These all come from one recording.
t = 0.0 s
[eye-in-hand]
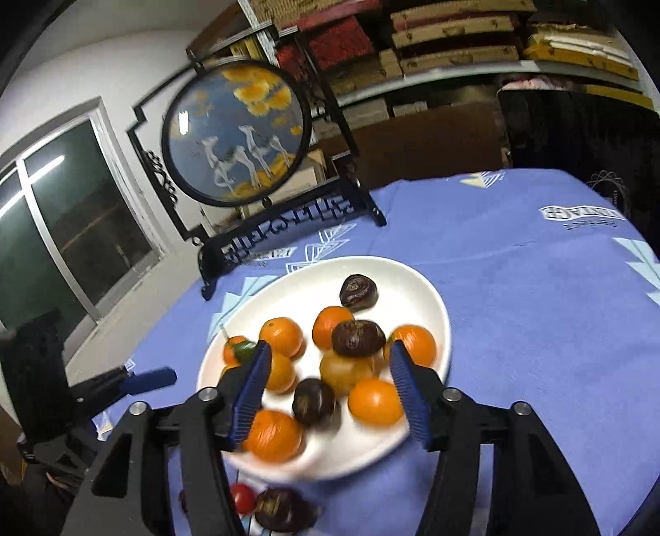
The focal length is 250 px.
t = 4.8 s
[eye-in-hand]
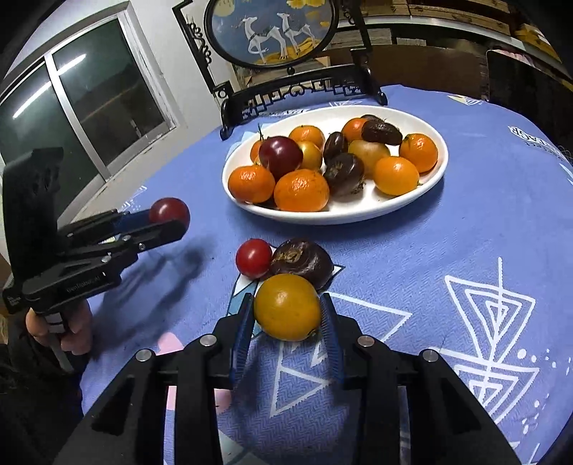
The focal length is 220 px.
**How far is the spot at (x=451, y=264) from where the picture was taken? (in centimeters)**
12.6 cm

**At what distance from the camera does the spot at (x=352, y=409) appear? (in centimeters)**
9.2 cm

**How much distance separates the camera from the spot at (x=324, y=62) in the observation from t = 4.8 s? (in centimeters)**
90.1 cm

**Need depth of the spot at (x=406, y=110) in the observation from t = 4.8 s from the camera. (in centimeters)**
33.0 cm

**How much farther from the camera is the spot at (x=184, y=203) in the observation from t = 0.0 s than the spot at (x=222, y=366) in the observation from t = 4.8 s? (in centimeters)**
119.5 cm

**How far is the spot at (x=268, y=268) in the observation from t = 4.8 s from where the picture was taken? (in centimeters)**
16.0 cm

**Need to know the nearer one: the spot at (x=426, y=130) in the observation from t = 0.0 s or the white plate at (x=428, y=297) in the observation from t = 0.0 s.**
The white plate at (x=428, y=297) in the observation from t = 0.0 s

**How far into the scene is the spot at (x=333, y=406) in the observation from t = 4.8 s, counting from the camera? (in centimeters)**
9.6 cm

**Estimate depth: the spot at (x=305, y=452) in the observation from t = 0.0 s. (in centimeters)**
16.5 cm

